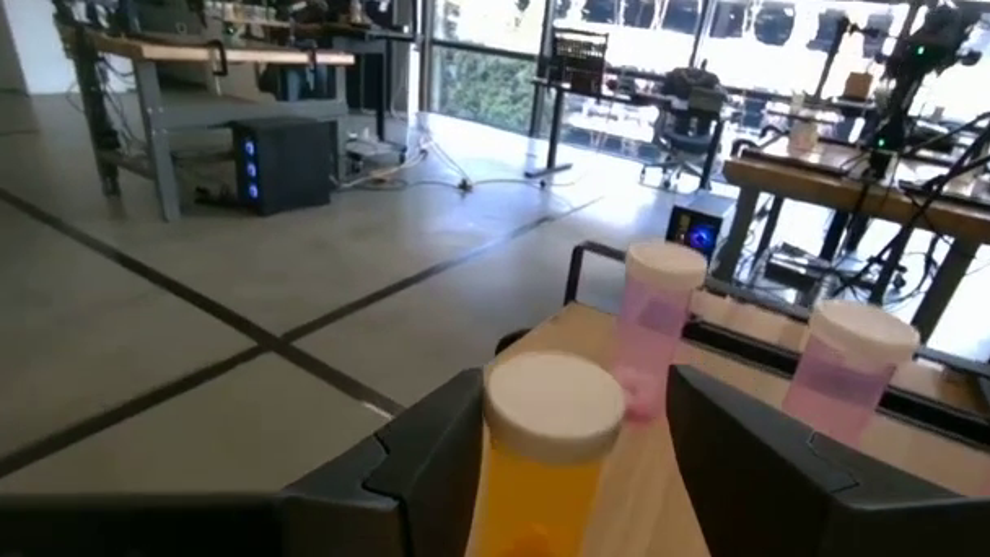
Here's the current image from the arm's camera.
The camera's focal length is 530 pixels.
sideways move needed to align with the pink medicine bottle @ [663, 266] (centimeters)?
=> right by 3.3 cm
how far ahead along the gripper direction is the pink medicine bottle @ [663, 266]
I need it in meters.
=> 0.066 m
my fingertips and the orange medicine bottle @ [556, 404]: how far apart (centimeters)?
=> 1.5 cm
